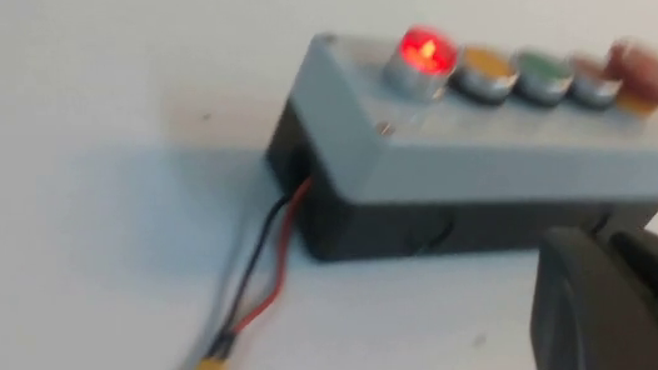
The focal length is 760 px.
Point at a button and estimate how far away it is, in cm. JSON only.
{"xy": [484, 76], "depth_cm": 31.9}
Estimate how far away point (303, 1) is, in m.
0.501
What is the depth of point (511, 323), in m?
0.333
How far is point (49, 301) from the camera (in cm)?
26.3
